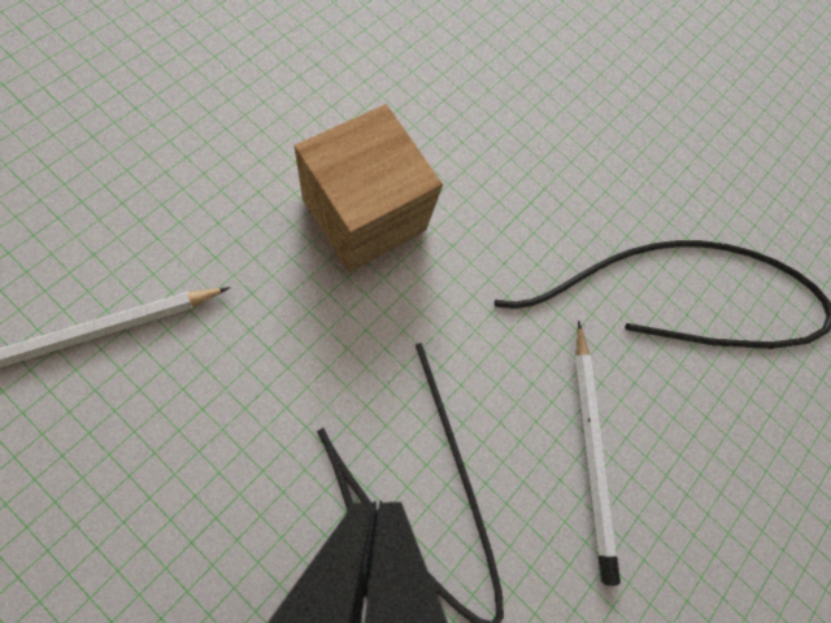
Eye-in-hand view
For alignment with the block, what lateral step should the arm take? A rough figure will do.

8 millimeters to the left

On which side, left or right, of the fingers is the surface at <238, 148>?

left

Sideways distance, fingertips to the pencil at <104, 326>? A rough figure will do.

121 millimeters to the left

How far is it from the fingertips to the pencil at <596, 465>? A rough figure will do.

124 millimeters

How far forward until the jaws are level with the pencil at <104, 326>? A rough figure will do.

73 millimeters

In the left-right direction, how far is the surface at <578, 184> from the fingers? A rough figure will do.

104 millimeters to the right

